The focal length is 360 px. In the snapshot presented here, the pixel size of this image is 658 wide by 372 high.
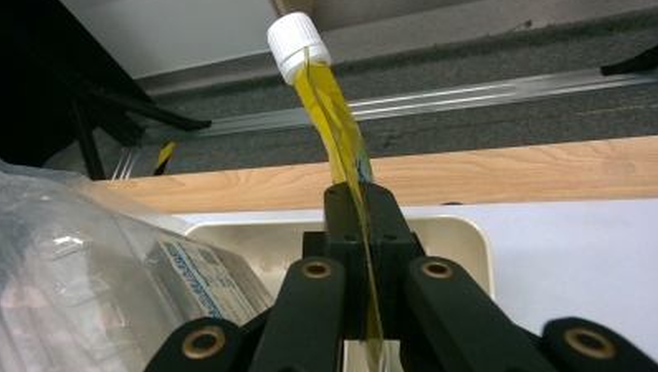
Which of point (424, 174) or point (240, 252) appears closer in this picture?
point (240, 252)

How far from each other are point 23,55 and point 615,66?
1.78 meters

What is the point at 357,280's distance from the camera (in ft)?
0.27

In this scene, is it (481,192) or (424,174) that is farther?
(424,174)

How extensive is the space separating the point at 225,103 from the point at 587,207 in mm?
1394

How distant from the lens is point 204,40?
1386 mm

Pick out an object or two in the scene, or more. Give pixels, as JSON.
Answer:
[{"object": "yellow spouted pouch", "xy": [334, 131]}]

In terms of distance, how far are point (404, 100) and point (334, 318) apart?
1.20m

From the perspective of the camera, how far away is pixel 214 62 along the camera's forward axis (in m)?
1.48

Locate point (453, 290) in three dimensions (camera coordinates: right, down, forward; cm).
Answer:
(2.3, 1.9, 6.6)

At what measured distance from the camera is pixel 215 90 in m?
1.54

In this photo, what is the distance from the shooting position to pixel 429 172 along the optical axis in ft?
1.24

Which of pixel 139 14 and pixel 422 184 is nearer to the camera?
pixel 422 184

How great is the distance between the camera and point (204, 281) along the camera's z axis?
197 millimetres

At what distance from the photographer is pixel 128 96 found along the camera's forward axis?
1.35 m

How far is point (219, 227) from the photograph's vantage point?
0.29m

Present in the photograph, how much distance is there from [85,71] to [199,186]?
1.17 meters

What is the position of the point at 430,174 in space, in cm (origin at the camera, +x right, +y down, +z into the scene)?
(10.6, -1.2, 37.7)
